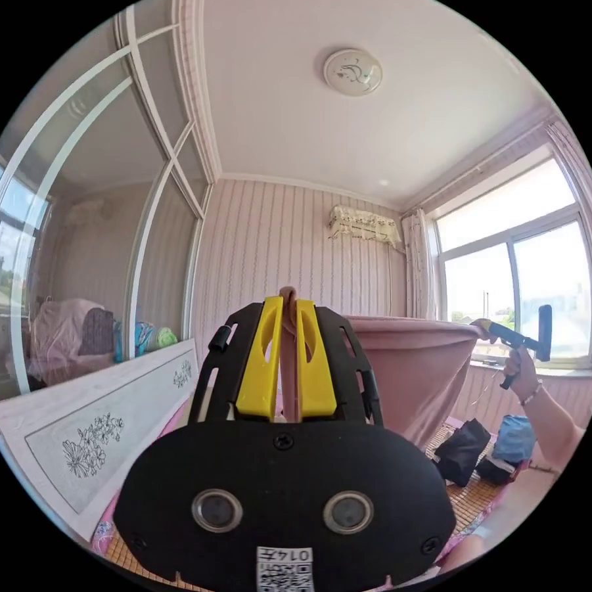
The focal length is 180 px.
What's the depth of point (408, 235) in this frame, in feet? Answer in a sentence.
It's roughly 8.0 feet from the lens.
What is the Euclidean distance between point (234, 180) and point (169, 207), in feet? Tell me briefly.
Around 4.0 feet.
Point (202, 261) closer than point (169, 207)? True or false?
false
